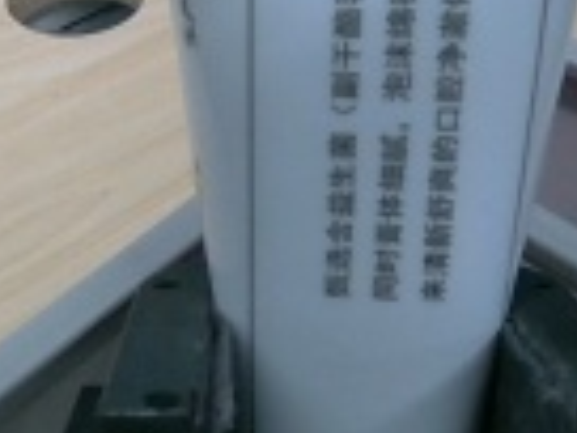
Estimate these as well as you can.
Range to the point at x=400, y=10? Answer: 7.1cm.
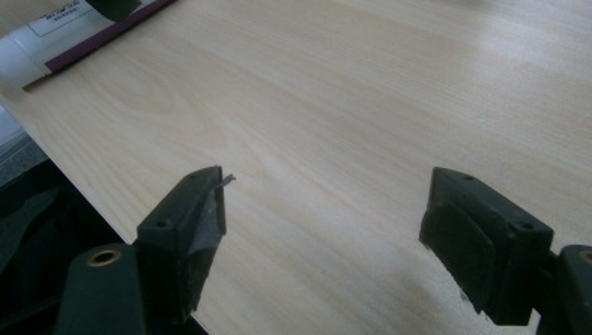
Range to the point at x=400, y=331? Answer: 11.2cm.
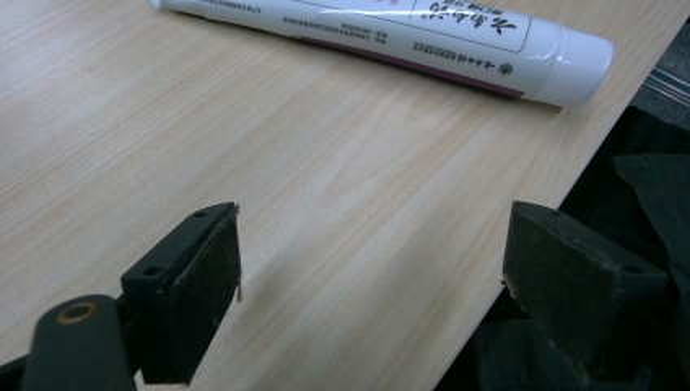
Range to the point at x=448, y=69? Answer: 14.6cm.
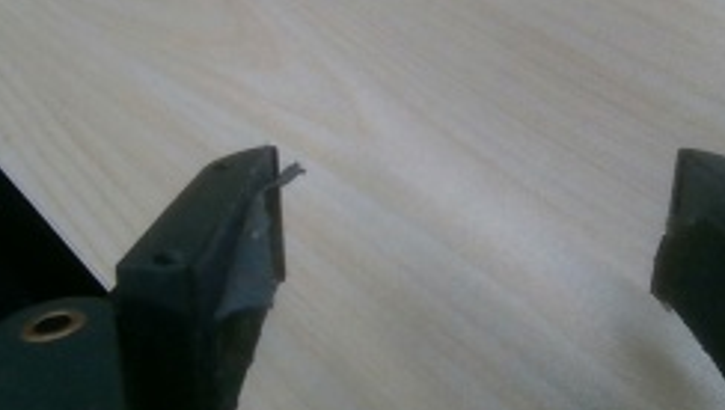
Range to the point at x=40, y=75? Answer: 17.9cm.
